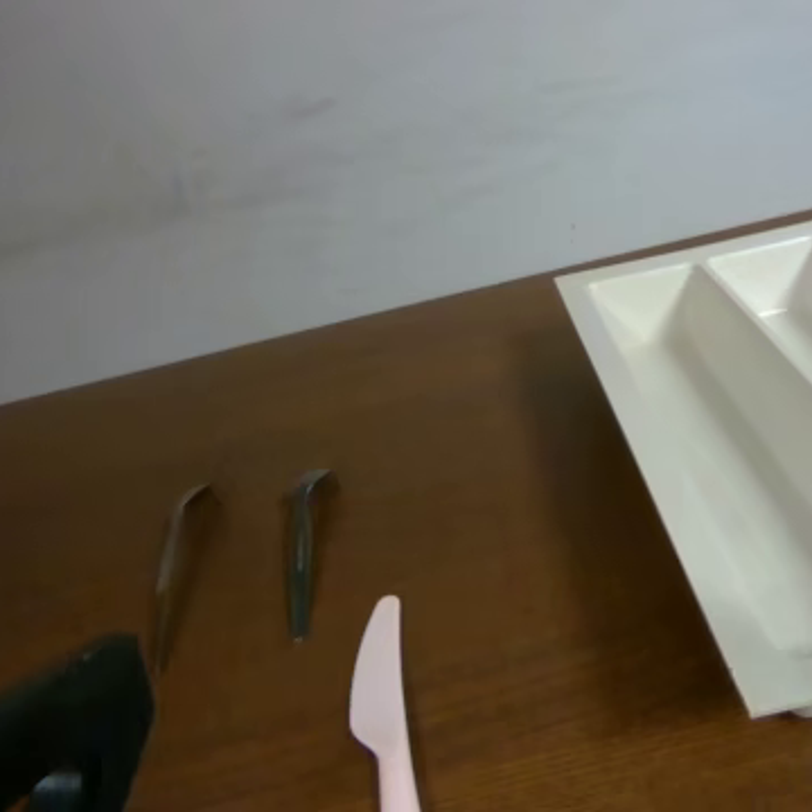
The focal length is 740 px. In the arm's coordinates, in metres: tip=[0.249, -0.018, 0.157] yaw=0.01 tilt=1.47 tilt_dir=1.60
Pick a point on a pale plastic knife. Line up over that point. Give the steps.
Pale plastic knife: pixel (375, 702)
Going straight down, the gripper lands: below the picture
Offset right in the picture ≈ -0.081 m
Offset up in the picture ≈ 0.121 m
Picture right, in the arm's axes = (cos(yaw), sin(yaw)) = (cos(0.01), sin(0.01)) = (1.000, 0.010)
Picture up, in the arm's axes = (-sin(yaw), cos(yaw)) = (-0.010, 1.000)
Move = offset right × picture right + offset up × picture up = -0.081 × (1.000, 0.010) + 0.121 × (-0.010, 1.000) = (-0.082, 0.120) m
New position = tip + move = (0.249, -0.018) + (-0.082, 0.120) = (0.167, 0.102) m
Distance to move = √((-0.082)² + 0.120²) = 0.145 m
Already lined up (within 0.02 m)? 0.145 ≥ 0.02, so no
